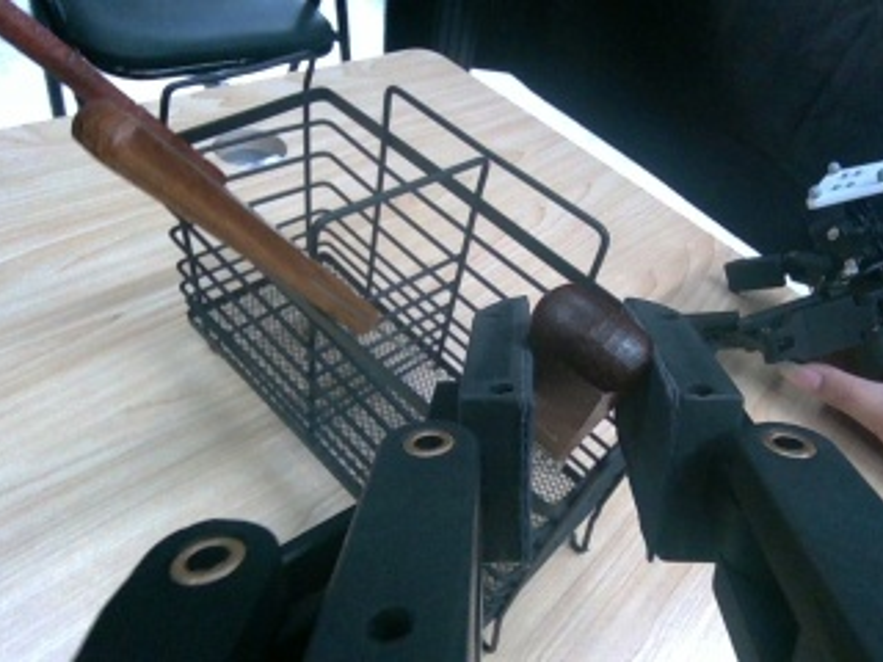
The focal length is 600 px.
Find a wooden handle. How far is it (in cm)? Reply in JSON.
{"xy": [122, 144], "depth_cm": 10.8}
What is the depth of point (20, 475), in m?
0.246
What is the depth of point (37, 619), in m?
0.215
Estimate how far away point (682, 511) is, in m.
0.082
